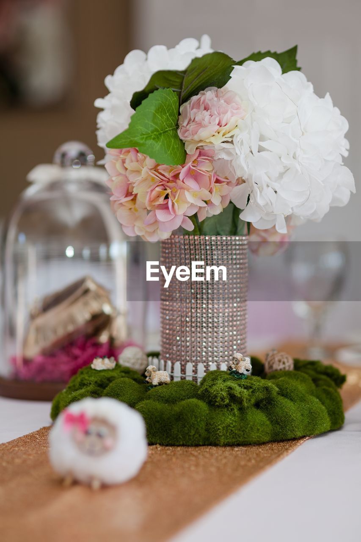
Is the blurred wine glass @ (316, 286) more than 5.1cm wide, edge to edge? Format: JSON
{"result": true}
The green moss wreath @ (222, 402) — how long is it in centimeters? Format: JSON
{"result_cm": 29.3}
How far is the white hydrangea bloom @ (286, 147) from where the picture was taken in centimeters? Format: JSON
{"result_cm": 95.0}
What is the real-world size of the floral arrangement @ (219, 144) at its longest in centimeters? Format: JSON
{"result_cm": 25.9}
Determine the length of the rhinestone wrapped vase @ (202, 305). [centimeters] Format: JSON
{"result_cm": 16.0}
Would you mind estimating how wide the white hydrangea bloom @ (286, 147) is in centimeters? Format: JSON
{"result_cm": 16.8}
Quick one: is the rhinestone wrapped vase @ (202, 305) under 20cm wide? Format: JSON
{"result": true}
